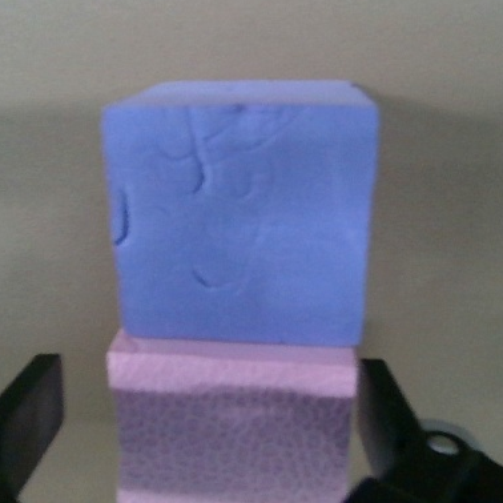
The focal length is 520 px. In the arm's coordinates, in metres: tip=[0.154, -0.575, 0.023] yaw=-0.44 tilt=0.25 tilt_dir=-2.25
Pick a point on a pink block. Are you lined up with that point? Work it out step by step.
Pink block: at (222, 421)
Where the gripper would land: (211, 385)
Gap right in the image ≈ 0.007 m
Gap up in the image ≈ 0.014 m, ignoring height (the point only appears below the landing spot because of the viewpoint)
Image right, in the arm's axes = (cos(yaw), sin(yaw)) = (cos(-0.44), sin(-0.44)) = (0.905, -0.426)
Image up, in the arm's axes = (-sin(yaw), cos(yaw)) = (0.426, 0.905)
Move = gap right × image right + gap up × image up = 0.007 × (0.905, -0.426) + 0.014 × (0.426, 0.905) = (0.012, 0.010) m
Target = tip + move = (0.154, -0.575) + (0.012, 0.010) = (0.166, -0.565) m
Length of the move = √(0.012² + 0.010²) = 0.016 m
Lined up (within 0.02 m)? 0.016 < 0.02, so yes
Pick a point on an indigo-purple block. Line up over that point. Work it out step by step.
Indigo-purple block: at (241, 178)
Where the gripper would land: (211, 385)
Gap right in the image ≈ 0.013 m
Gap up in the image ≈ 0.077 m
Image right, in the arm's axes = (cos(yaw), sin(yaw)) = (cos(-0.44), sin(-0.44)) = (0.905, -0.426)
Image up, in the arm's axes = (-sin(yaw), cos(yaw)) = (0.426, 0.905)
Move = gap right × image right + gap up × image up = 0.013 × (0.905, -0.426) + 0.077 × (0.426, 0.905) = (0.045, 0.064) m
Target = tip + move = (0.154, -0.575) + (0.045, 0.064) = (0.199, -0.511) m
Length of the move = √(0.045² + 0.064²) = 0.078 m
Already lined up (within 0.02 m)? 0.078 ≥ 0.02, so no
